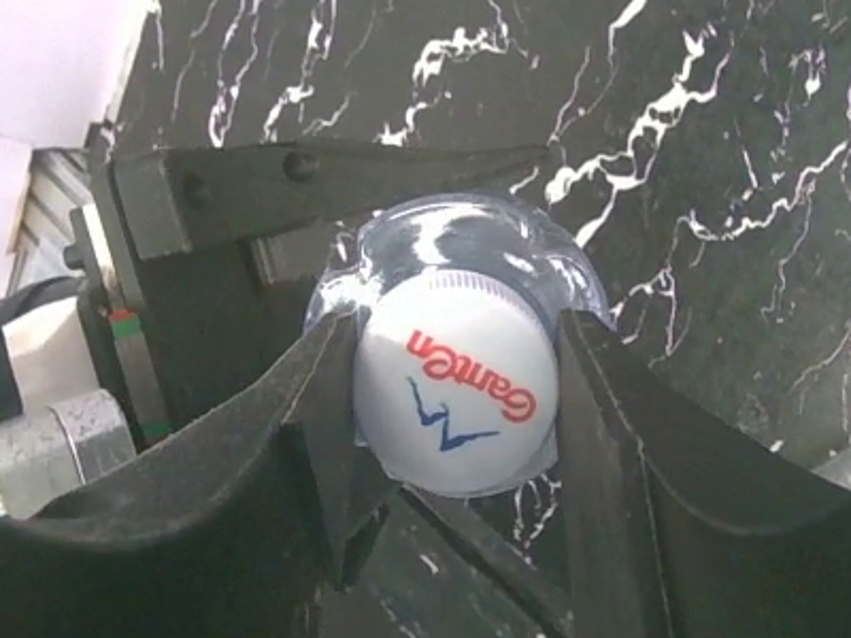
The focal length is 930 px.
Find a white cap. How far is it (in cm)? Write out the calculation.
Pixel: (454, 383)
Edges: (455, 271), (455, 496)
Apparent size = 496 - 271 = 225 px
Real size ≈ 3.4 cm
Depth = focal length · real size / apparent size = 930 · 3.4 / 225 = 14.1 cm
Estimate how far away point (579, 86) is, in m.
0.458
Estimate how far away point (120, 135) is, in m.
0.682
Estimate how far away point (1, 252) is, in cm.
75.7
